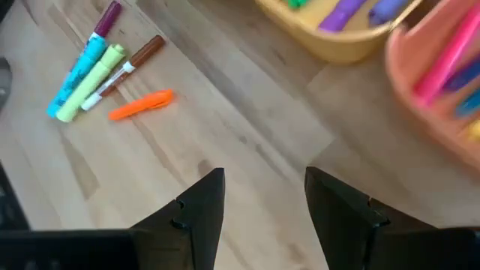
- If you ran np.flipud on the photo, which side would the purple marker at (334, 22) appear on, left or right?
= right
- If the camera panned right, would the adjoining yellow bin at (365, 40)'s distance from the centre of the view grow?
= no
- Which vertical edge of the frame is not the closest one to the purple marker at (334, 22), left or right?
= left
